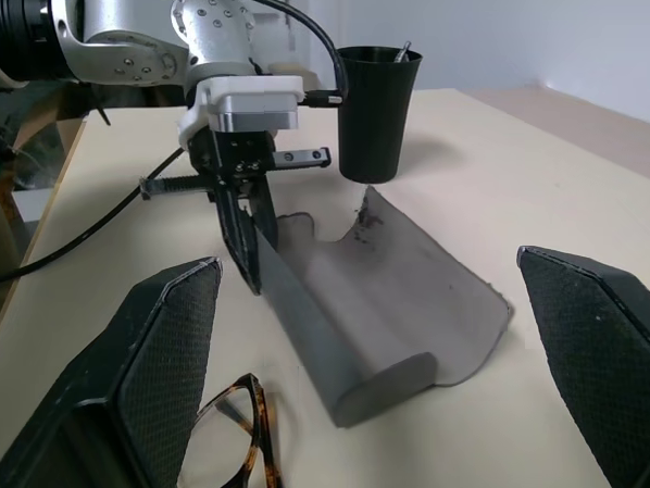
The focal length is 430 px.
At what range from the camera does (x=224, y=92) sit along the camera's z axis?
0.706 feet

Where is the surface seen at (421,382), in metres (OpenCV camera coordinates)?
(0.047, 0.067, 0.206)

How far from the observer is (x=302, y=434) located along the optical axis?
0.19 metres

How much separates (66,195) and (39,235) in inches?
2.46

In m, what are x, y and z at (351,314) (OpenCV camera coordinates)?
(0.016, 0.042, 0.257)

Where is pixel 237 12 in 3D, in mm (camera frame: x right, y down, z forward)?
(-57, -151, 276)

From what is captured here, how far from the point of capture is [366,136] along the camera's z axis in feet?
1.27

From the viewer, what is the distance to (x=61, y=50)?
0.830 feet

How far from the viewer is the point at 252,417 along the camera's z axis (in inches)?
7.77

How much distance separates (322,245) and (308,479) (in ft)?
0.55

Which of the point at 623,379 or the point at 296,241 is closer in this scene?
the point at 623,379

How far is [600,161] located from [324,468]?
1.500 ft

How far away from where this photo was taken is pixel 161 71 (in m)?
0.27

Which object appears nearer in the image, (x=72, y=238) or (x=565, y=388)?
(x=565, y=388)

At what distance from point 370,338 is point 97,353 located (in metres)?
0.19

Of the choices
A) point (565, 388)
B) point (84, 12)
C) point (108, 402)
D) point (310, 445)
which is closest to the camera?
point (108, 402)

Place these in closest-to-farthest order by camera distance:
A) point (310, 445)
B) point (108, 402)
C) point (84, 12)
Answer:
point (108, 402) < point (310, 445) < point (84, 12)

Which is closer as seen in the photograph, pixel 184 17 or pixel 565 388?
pixel 565 388

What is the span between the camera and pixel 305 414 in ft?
0.66

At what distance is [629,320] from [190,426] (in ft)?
0.25

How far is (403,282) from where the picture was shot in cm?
27.2

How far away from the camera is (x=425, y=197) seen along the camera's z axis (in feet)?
1.28

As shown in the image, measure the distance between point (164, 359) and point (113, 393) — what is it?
13 millimetres
